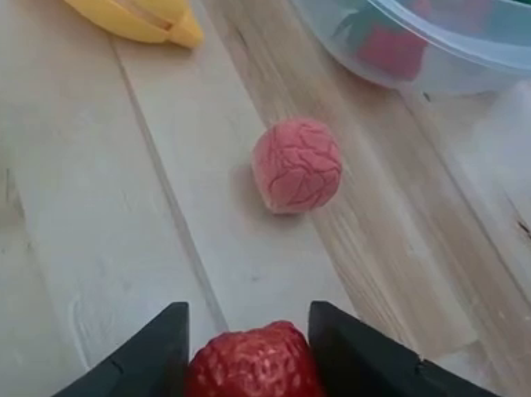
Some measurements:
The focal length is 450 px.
1. In a Cartesian frame with y pointing up over the image, would subtracting the y of the pink berry from the y of the strawberry @ (257, 385) give a negative or positive number?
Options: positive | negative
negative
2. With y pointing up, when moving the mouse from the pink berry to the strawberry @ (257, 385), is the vertical offset positive or negative?
Options: positive | negative
negative
